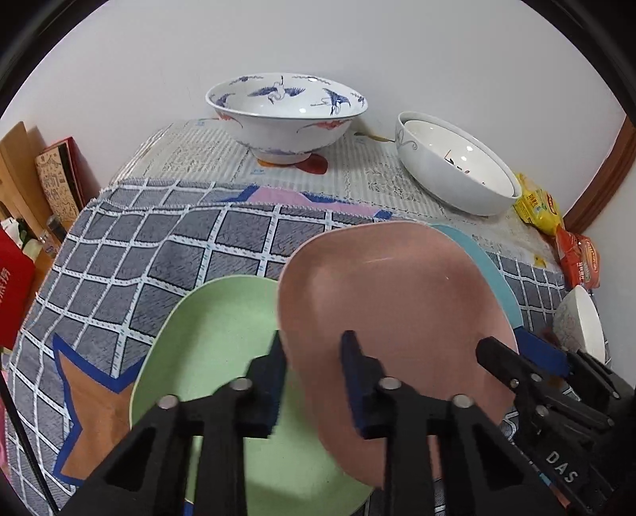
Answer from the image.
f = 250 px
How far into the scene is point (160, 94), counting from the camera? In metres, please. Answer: 0.260 m
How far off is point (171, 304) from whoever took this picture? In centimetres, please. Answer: 14.3 cm
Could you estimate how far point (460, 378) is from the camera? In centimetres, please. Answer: 11.8 cm
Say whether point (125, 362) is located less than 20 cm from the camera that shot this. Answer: yes
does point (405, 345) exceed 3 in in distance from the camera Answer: yes
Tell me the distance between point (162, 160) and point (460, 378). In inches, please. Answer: 14.4 in
